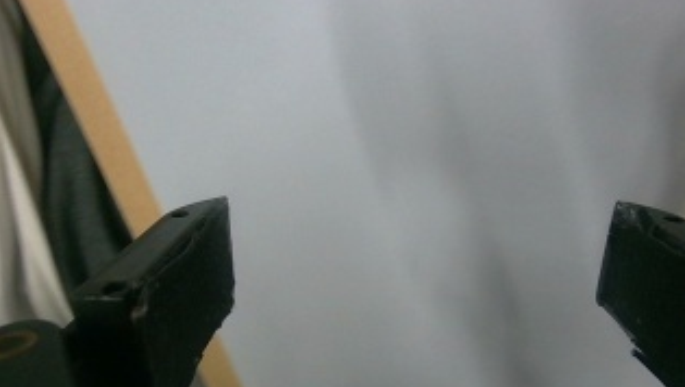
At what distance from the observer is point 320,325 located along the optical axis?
18.4 cm

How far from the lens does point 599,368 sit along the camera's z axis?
0.164 m

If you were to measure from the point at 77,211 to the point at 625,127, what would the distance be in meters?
0.252

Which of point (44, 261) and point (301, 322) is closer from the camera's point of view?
point (301, 322)

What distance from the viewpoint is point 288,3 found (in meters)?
0.159

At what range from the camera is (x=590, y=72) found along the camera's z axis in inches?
5.67

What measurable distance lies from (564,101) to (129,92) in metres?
0.152

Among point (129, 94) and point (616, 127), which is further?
point (129, 94)

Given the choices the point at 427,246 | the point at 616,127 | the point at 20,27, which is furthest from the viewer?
the point at 20,27

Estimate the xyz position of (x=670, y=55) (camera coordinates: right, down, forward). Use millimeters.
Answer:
(100, -42, 138)

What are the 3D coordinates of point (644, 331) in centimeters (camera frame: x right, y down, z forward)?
(5.4, 2.5, 8.0)

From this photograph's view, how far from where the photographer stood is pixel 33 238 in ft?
0.829

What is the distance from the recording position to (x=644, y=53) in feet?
0.458

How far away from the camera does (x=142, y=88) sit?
0.177 m

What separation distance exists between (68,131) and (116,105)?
0.081 m

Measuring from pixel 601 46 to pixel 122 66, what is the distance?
0.163 m

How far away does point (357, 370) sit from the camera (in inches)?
7.30

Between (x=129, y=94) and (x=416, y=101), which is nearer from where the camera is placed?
(x=416, y=101)

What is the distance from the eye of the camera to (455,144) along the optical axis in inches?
6.22

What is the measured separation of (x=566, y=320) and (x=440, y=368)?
0.050 metres

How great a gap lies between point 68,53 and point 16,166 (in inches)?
3.21

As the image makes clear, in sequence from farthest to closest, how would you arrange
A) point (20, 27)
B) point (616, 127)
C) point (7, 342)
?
point (20, 27)
point (616, 127)
point (7, 342)

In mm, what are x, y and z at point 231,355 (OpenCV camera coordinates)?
(-46, 67, 196)
